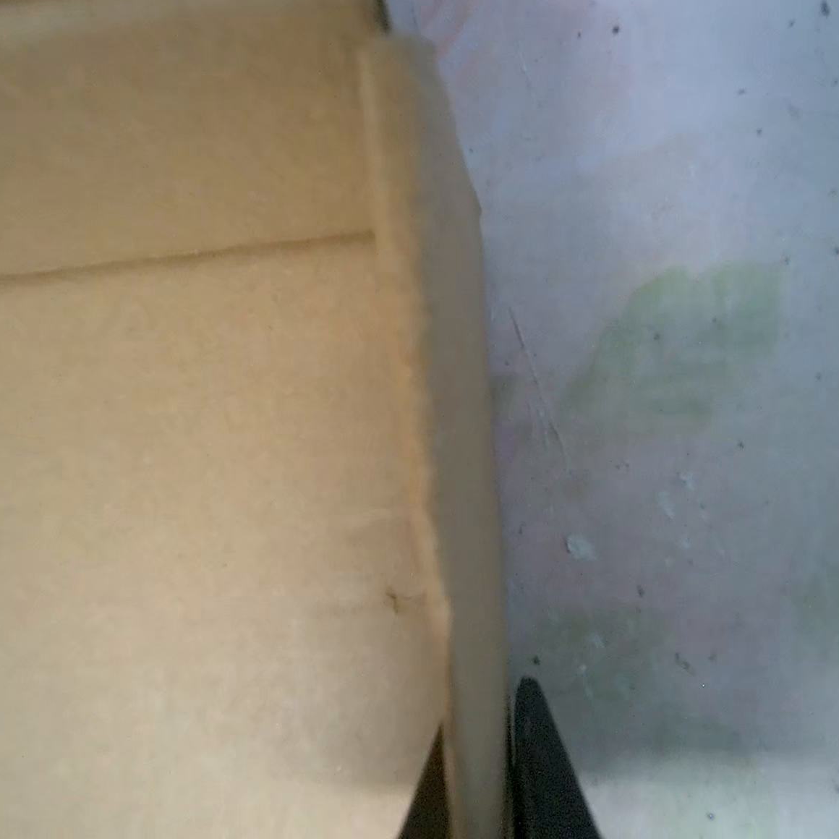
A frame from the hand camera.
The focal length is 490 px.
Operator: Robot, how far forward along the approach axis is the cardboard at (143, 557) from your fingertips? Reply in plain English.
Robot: Looking down the gripper's axis, the fingertips are behind the cardboard at (143, 557) by 0.7in.
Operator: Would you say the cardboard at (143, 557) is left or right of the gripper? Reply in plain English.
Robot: The cardboard at (143, 557) lies to the gripper's left.
